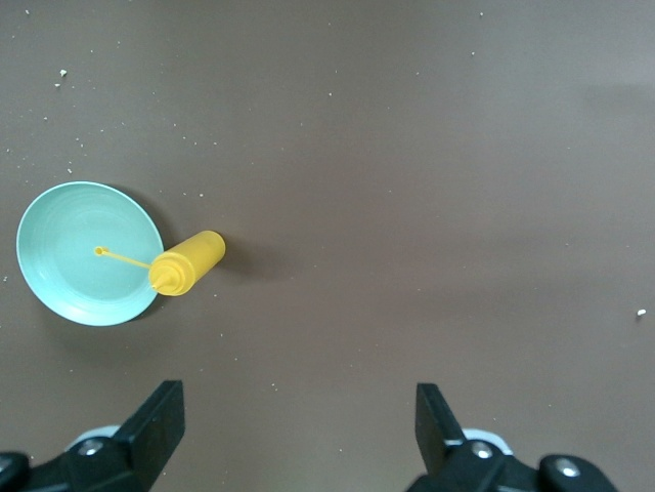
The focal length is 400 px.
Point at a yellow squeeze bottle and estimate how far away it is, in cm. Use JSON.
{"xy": [180, 265], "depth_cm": 40.6}
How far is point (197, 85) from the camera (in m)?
0.506
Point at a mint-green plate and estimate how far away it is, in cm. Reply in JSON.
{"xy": [92, 289], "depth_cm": 55.8}
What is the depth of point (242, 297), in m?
0.564
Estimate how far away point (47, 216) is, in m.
0.527
